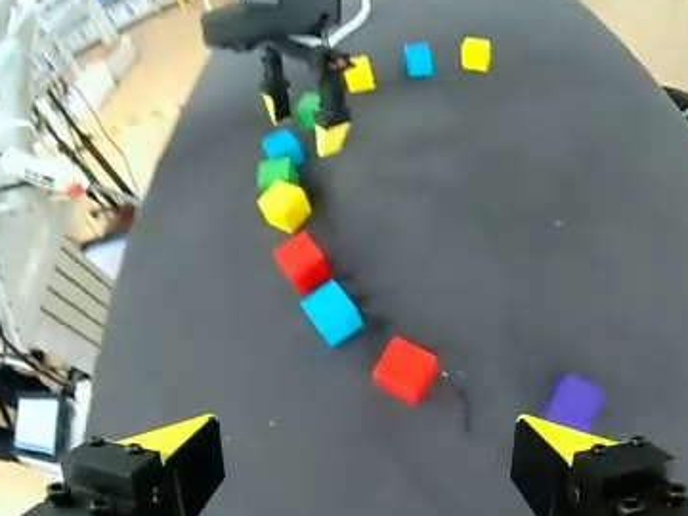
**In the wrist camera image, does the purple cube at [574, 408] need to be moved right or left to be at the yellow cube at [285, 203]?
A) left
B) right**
A

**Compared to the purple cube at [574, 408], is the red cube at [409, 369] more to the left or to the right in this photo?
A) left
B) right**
A

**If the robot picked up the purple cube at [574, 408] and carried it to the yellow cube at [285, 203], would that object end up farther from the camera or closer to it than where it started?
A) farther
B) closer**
A

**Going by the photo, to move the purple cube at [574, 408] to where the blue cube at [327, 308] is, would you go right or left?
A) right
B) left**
B

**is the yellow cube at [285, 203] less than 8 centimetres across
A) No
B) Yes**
B

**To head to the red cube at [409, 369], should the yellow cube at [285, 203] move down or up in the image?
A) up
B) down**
B

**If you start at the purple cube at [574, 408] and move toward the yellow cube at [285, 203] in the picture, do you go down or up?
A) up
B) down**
A

